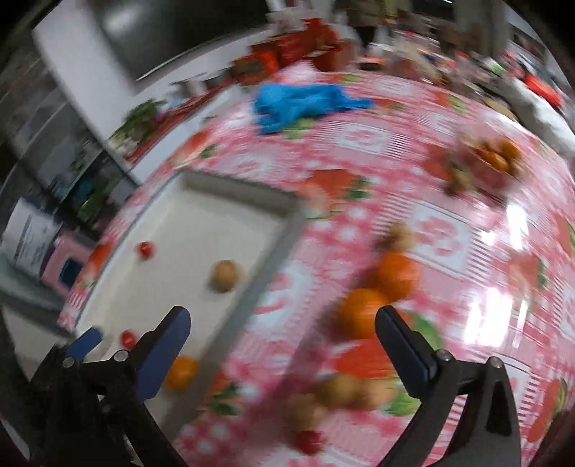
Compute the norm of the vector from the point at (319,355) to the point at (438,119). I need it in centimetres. ~40.0 centimetres
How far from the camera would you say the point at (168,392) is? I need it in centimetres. Depth: 16.1 centimetres.
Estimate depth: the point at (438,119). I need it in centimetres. That's 26.2 centimetres.
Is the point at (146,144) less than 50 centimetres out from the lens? No.
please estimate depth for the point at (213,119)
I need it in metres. Maybe 0.332 metres.
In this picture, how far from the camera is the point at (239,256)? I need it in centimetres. Its depth is about 21.7 centimetres.
